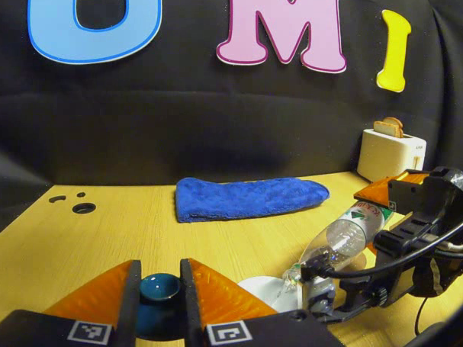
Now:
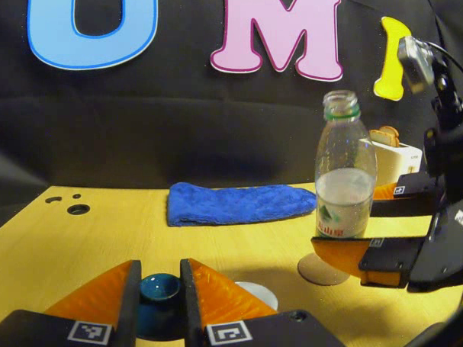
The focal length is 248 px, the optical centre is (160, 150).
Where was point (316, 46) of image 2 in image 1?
[320, 38]
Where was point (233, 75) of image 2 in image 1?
[239, 67]
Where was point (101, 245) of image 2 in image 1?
[109, 243]
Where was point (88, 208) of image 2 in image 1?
[93, 207]
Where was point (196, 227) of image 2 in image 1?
[206, 222]
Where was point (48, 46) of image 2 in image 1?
[50, 41]
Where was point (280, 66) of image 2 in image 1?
[285, 58]
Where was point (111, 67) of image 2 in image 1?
[115, 61]
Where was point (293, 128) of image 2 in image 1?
[299, 120]
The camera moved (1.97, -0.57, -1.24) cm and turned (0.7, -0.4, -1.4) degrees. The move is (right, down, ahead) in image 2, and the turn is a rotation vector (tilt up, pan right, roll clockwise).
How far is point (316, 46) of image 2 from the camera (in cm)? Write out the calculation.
In image 1: (320, 38)
Lens distortion: too large to triangulate
Estimated depth ≈ 45.9 cm
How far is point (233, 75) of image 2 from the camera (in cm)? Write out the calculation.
In image 1: (239, 67)
Lens distortion: too large to triangulate
Estimated depth ≈ 50.3 cm
